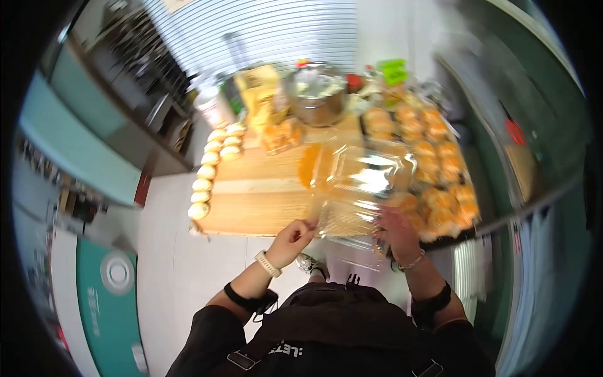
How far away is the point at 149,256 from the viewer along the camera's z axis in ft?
4.32

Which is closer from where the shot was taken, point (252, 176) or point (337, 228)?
point (337, 228)

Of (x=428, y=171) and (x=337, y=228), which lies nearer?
(x=337, y=228)

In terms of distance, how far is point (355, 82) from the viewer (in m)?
0.74

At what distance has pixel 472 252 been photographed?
28.00 inches

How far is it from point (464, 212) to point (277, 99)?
777mm

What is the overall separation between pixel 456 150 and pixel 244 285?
0.84 m

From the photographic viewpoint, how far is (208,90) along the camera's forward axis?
28.29 inches

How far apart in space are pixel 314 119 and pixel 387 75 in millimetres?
359

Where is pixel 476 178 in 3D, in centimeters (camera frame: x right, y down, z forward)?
(108.2, -4.9, 86.7)

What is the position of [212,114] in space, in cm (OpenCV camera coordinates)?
(-42.1, -32.4, 75.4)

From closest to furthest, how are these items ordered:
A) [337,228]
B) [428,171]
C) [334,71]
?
[337,228]
[428,171]
[334,71]

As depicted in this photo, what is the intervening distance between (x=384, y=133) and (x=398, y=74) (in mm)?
278

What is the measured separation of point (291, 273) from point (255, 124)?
3.233 ft

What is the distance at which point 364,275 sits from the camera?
3.899ft

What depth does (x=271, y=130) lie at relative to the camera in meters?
0.72

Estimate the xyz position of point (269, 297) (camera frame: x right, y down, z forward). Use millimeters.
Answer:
(-82, 255, 382)

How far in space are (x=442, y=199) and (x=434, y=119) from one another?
0.35 meters

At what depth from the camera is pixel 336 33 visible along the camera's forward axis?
589mm

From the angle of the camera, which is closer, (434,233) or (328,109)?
(434,233)

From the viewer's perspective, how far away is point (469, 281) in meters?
0.65

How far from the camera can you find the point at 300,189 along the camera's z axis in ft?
2.31

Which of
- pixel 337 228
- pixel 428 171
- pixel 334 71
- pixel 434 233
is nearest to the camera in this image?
pixel 337 228
